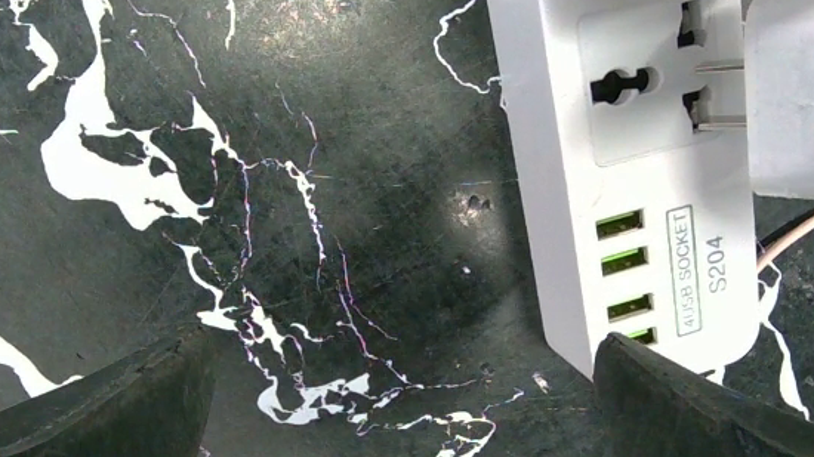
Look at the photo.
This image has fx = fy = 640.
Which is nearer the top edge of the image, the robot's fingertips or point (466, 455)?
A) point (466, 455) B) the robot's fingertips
B
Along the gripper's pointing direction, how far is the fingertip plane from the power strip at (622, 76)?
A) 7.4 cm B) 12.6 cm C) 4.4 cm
C
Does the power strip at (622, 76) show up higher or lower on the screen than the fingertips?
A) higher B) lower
A
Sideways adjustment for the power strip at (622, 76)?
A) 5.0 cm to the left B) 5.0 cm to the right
B
